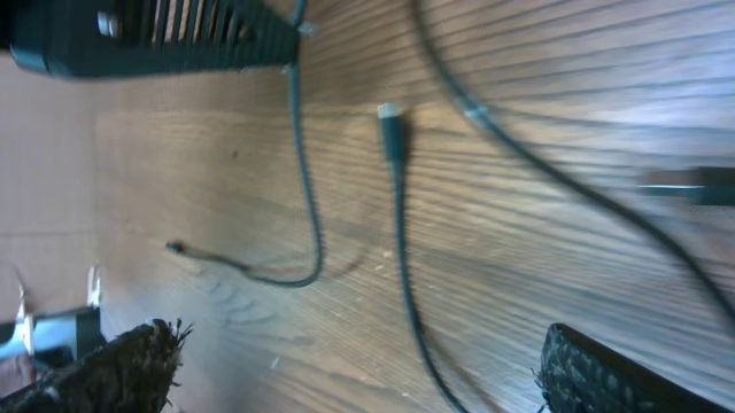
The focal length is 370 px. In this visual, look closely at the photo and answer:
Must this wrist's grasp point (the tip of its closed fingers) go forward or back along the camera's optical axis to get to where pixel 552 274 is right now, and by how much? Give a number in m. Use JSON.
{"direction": "forward", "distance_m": 0.059}

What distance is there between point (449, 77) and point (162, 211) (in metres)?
0.416

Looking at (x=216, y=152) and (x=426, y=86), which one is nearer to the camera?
(x=426, y=86)

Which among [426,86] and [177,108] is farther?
[177,108]

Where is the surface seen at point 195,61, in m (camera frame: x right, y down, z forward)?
(-0.063, -0.054, 0.139)

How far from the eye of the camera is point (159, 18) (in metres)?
0.131

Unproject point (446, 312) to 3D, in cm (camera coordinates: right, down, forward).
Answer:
(4.2, 5.5, 19.0)

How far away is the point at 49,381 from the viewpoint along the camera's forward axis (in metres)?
0.061

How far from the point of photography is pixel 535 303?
15.9 centimetres

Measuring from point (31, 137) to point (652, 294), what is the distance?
2.824ft

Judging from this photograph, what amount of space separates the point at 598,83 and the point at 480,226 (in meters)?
0.075

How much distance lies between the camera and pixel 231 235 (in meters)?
0.342

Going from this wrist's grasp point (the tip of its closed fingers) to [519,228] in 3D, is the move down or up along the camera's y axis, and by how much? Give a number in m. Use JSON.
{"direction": "up", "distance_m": 0.024}

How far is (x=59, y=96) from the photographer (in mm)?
655

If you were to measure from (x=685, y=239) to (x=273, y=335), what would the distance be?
273mm

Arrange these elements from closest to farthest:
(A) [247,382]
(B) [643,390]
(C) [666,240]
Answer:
(B) [643,390], (C) [666,240], (A) [247,382]

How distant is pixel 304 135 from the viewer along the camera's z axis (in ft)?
0.856

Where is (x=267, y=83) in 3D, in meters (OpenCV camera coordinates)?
(-0.076, -0.095, 0.291)

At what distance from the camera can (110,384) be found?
0.069m

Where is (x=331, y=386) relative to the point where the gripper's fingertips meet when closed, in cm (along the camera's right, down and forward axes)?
(-2.3, 9.0, 16.1)

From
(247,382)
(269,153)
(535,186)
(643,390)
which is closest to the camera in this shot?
(643,390)

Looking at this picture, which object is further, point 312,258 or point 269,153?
point 269,153

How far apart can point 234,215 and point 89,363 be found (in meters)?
0.278

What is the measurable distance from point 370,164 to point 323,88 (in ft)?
0.215

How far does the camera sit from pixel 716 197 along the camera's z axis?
11.9 cm

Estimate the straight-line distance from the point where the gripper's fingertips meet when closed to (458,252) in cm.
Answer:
10.1

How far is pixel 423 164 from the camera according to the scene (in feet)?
0.639
